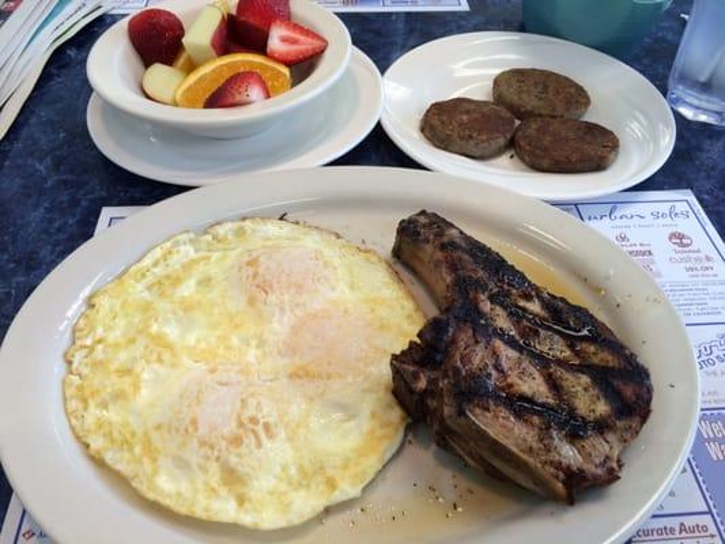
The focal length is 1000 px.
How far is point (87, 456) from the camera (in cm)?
43.8
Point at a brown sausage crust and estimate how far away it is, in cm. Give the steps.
Location: (565, 144)
Endpoints: (514, 140), (618, 148)
Size in pixels = √((618 - 514)² + (148 - 140)²) = 104 px
Actual size ≈ 6.0 cm
Depth = focal length · actual size / size in pixels = 1000 · 6.0 / 104 = 57.7 cm
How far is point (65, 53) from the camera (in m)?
0.684
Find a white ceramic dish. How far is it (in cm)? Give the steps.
Location: (528, 51)
Endpoints: (384, 83), (672, 135)
Size in pixels = √((672 - 384)² + (135 - 83)²) = 293 px
Actual size ≈ 18.7 cm
Depth = focal length · actual size / size in pixels = 1000 · 18.7 / 293 = 63.8 cm
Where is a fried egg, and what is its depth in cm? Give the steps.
Location: (244, 371)
Endpoints: (67, 407), (415, 333)
Size in pixels = √((415 - 67)² + (407 - 333)²) = 356 px
Actual size ≈ 16.3 cm
Depth = focal length · actual size / size in pixels = 1000 · 16.3 / 356 = 45.8 cm
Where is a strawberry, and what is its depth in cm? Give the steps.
Location: (238, 91)
Endpoints: (204, 102), (265, 83)
Size in pixels = √((265 - 204)² + (102 - 83)²) = 64 px
Actual size ≈ 3.6 cm
Depth = focal length · actual size / size in pixels = 1000 · 3.6 / 64 = 56.2 cm
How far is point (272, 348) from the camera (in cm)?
46.3
